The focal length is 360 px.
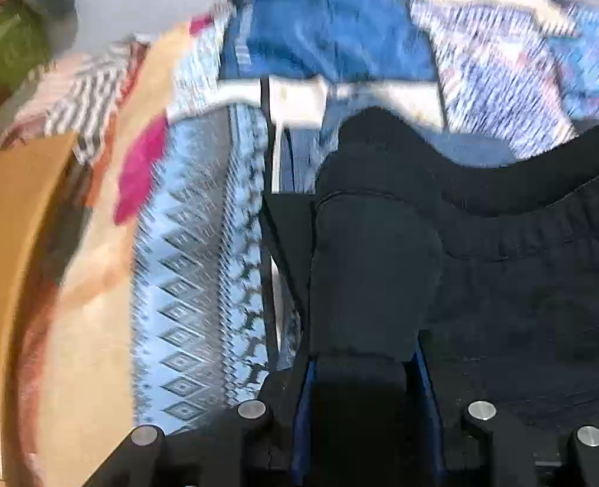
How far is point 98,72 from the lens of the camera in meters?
0.47

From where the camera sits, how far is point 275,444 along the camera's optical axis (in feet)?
0.23

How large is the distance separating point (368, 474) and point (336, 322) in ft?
0.14

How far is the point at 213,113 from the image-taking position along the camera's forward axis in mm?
255

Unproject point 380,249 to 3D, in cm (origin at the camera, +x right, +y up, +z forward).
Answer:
(2.4, -0.2, 10.6)

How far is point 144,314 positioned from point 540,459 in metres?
0.19

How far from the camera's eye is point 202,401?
17.6 cm

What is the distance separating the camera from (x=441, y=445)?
2.51 inches

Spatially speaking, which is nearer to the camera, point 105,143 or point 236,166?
point 236,166

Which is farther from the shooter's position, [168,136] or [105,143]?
[105,143]

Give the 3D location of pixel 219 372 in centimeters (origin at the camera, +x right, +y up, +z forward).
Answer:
(-4.5, -6.9, 18.6)

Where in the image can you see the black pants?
(532, 283)

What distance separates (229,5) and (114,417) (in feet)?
1.45

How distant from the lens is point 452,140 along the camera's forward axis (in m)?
0.24

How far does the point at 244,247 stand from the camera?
0.21 m

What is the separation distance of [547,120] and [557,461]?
34.9 cm

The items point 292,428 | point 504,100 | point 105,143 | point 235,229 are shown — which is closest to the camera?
point 292,428

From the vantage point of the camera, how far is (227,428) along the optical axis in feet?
0.24
